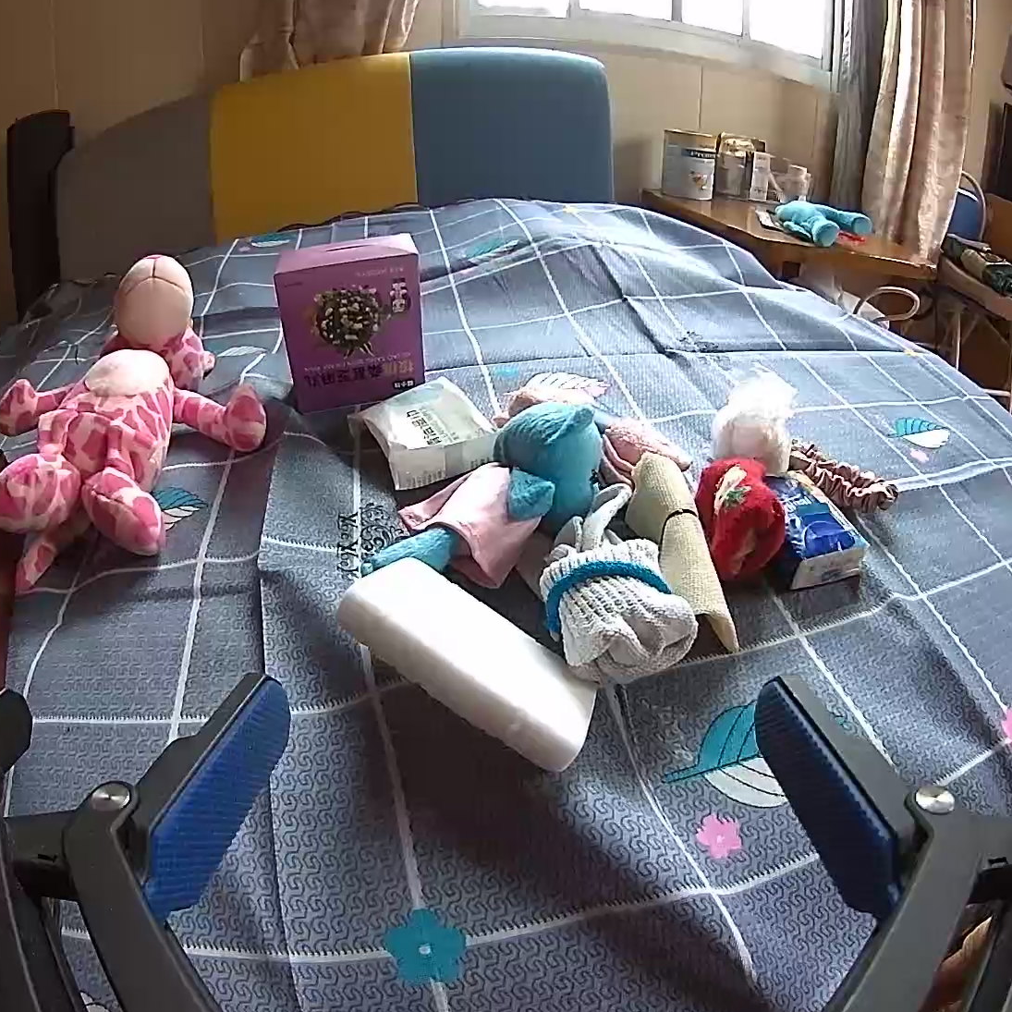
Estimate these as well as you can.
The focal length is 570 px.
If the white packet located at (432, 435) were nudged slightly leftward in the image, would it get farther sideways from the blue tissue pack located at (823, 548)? Yes.
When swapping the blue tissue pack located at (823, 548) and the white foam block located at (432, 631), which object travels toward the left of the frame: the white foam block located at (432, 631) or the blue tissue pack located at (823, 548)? The blue tissue pack.
